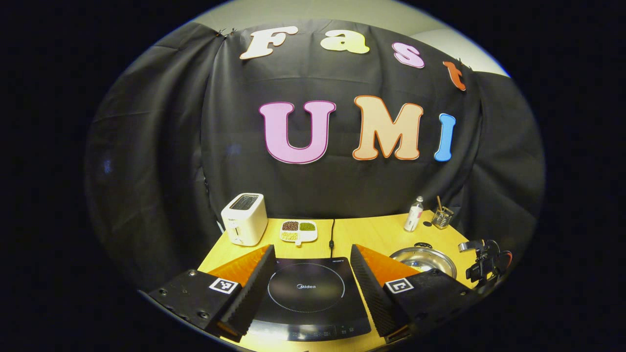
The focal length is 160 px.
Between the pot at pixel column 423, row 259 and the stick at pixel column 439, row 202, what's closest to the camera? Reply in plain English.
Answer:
Between the pot at pixel column 423, row 259 and the stick at pixel column 439, row 202, the one that comes first in depth is the pot.
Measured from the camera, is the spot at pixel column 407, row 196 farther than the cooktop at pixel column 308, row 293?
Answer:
Yep.
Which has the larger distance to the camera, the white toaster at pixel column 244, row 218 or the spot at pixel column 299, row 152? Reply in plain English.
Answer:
Comparing the white toaster at pixel column 244, row 218 with the spot at pixel column 299, row 152, the object at greater depth is the spot at pixel column 299, row 152.
